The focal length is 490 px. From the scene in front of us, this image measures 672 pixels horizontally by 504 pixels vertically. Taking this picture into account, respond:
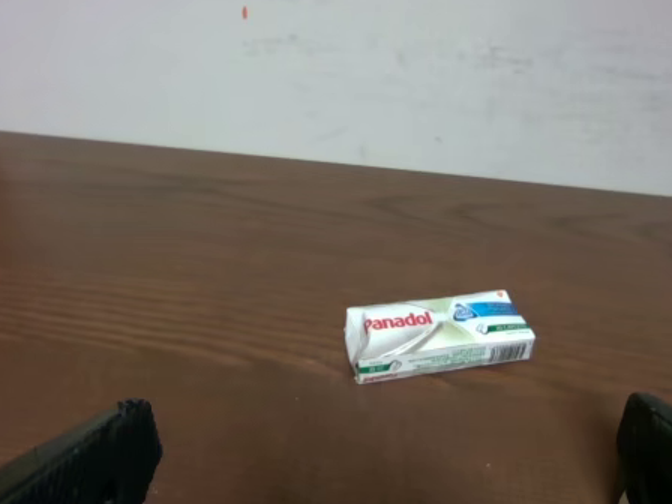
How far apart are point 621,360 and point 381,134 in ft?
1.20

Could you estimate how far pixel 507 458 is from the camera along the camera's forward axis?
270mm

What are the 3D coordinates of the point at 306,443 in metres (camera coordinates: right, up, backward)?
(-0.016, -0.109, -0.280)

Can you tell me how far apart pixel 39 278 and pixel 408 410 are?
0.31 m

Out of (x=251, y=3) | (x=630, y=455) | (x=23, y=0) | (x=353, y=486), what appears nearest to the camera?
(x=630, y=455)

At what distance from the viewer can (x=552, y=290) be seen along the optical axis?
0.41m

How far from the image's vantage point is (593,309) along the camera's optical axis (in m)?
0.38

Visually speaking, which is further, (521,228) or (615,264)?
(521,228)

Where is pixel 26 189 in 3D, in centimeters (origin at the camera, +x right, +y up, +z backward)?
(-32.6, 6.6, -54.1)

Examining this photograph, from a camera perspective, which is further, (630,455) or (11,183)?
(11,183)

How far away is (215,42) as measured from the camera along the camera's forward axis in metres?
0.56

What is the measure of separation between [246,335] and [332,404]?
0.09m

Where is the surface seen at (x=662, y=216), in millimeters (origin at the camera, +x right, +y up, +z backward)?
(373, 40, -523)

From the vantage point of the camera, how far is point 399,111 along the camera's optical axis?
0.57m

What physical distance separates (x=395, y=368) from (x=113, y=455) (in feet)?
0.81

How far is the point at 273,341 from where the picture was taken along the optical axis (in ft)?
1.15

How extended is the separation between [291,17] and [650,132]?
425 mm

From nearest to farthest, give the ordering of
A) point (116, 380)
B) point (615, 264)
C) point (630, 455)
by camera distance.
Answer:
point (630, 455)
point (116, 380)
point (615, 264)

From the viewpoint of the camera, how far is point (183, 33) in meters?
0.56

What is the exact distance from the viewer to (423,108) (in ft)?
1.84

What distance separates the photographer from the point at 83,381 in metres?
0.32

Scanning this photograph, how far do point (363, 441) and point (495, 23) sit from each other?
439 mm

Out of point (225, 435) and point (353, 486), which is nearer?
point (353, 486)
